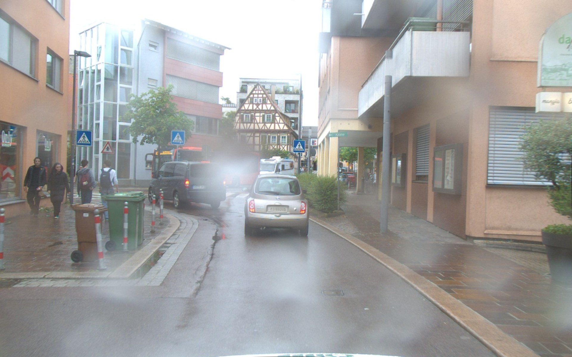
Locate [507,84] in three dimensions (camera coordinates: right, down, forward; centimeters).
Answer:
(495, -199, 1098)

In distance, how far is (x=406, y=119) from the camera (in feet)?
59.5

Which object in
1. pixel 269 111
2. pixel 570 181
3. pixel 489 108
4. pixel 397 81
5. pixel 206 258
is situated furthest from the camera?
pixel 269 111

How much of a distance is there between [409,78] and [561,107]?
15.2 feet

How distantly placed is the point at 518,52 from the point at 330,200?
792 centimetres

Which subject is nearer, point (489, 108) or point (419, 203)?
point (489, 108)

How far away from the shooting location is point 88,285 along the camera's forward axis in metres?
7.22

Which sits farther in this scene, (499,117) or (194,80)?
(194,80)

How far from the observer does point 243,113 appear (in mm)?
70854

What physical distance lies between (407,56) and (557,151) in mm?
5294

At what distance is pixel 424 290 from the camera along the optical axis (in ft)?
21.4

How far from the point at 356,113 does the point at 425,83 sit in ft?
25.8

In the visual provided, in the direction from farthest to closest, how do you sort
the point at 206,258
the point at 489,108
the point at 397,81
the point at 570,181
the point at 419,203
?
the point at 419,203 → the point at 397,81 → the point at 489,108 → the point at 206,258 → the point at 570,181

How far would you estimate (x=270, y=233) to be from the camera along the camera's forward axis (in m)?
11.7

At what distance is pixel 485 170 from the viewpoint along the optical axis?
36.1 ft

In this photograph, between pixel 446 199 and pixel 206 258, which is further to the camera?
pixel 446 199

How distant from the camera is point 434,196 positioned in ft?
46.7

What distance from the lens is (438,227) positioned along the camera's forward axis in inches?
528

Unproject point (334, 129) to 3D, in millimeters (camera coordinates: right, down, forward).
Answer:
(1835, -1845, 20276)

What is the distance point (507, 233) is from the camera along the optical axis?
11.0m

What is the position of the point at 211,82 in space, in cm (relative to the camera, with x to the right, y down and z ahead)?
(-753, -848, 4574)

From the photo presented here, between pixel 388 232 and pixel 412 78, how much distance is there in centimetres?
375

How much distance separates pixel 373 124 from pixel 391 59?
7927mm
